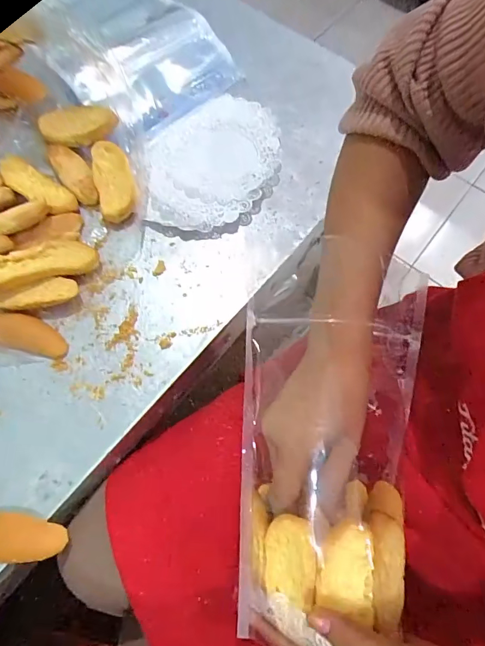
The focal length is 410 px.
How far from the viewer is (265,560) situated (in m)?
0.289

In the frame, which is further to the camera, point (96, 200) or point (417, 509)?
point (96, 200)

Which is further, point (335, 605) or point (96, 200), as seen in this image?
point (96, 200)

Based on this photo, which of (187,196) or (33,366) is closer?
(33,366)

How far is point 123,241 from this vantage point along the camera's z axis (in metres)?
0.454

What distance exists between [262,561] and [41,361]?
270mm

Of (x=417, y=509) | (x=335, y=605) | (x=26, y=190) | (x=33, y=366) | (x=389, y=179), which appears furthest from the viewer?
(x=26, y=190)

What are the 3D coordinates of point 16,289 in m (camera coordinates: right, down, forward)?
(-0.223, -0.032, 0.407)

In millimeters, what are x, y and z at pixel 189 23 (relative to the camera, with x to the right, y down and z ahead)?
(-74, -417, 580)

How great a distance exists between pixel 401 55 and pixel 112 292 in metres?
0.321

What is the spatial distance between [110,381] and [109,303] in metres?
0.083

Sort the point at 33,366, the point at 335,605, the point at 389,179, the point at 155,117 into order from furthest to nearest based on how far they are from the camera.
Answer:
the point at 155,117 > the point at 33,366 > the point at 389,179 > the point at 335,605

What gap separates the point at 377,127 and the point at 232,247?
0.196m

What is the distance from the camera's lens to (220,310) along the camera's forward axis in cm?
42.0

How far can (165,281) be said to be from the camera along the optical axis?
17.19 inches

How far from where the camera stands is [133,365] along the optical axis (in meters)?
0.398

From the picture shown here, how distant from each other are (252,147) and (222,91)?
0.391 feet

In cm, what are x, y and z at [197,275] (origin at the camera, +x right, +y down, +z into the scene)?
(-4.8, -5.0, 43.7)

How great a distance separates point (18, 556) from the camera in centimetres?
32.7

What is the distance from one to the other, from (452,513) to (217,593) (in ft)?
0.707

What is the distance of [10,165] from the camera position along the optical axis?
1.563 ft

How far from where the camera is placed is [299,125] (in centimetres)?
51.8

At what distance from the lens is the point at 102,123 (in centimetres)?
46.8
